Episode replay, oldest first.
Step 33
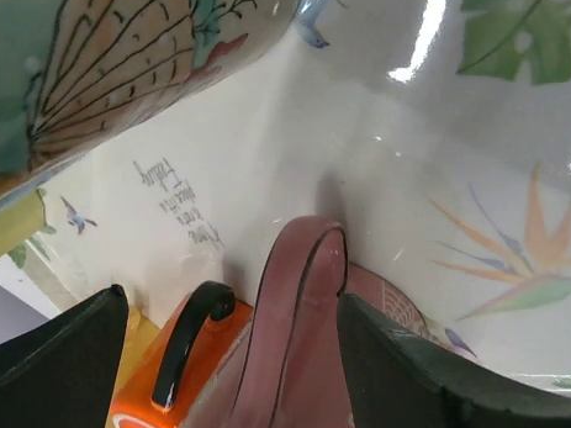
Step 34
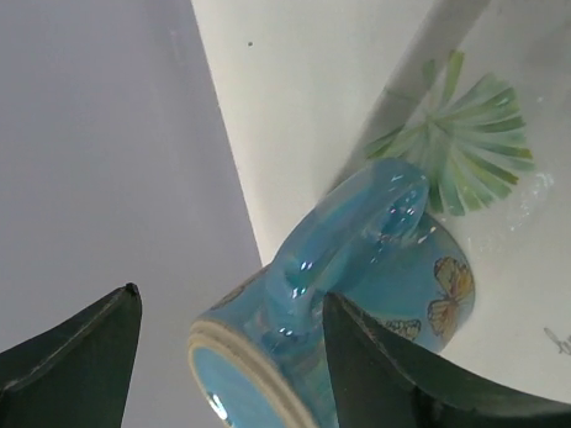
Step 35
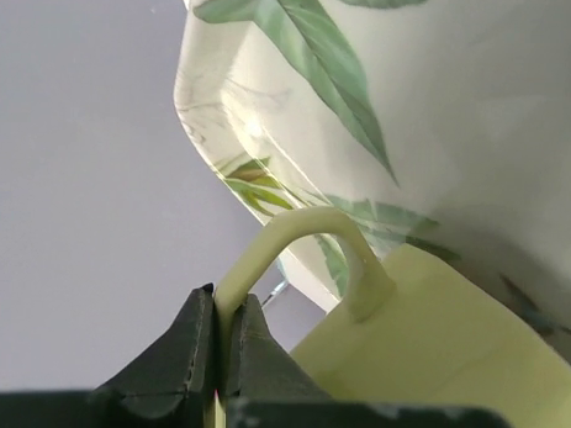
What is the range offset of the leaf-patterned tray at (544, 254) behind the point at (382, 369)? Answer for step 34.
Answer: Approx. 11.8 centimetres.
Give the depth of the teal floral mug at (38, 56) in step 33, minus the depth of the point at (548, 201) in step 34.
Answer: -10.7 centimetres.
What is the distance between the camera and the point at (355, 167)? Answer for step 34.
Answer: Approx. 24.4 centimetres.
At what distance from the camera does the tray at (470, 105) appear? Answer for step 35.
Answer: Approx. 10.4 centimetres.
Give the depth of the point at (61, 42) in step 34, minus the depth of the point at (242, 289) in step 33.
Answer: -4.0 centimetres.
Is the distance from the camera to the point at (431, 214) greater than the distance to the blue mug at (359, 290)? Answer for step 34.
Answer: Yes.
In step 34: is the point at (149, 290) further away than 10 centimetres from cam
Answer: Yes.
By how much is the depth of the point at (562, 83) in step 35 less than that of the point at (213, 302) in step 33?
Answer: 16.3 centimetres.
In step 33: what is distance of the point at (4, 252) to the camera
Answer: Approx. 31.9 centimetres.
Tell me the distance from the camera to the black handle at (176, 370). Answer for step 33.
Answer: Approx. 23.4 centimetres.
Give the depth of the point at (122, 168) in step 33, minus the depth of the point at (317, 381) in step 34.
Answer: 9.1 centimetres.
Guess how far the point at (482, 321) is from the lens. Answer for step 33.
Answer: Approx. 21.7 centimetres.
